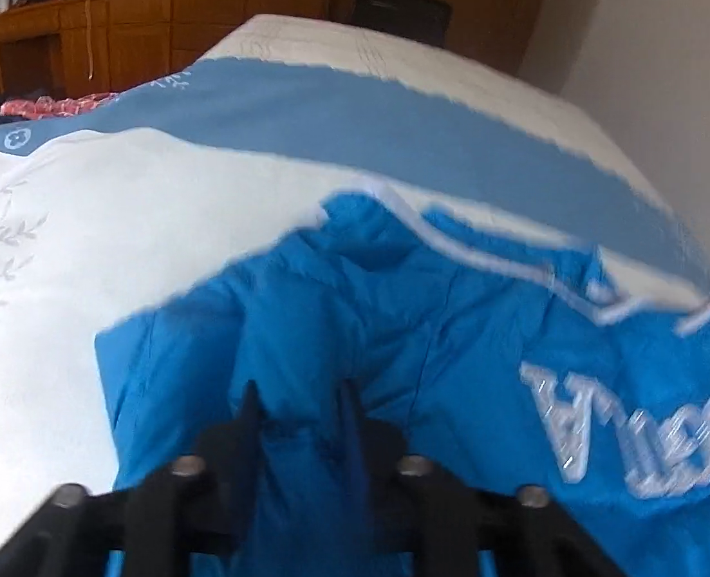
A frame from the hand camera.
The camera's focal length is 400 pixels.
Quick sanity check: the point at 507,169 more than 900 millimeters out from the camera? No.
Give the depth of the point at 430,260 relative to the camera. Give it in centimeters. 22.5 centimeters from the camera.
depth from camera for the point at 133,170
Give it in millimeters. It's roughly 257 millimeters from the lens.
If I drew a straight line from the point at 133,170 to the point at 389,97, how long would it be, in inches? Just about 14.2 inches.
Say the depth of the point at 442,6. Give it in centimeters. 138.5 centimeters or so.
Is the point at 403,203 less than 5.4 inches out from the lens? No.
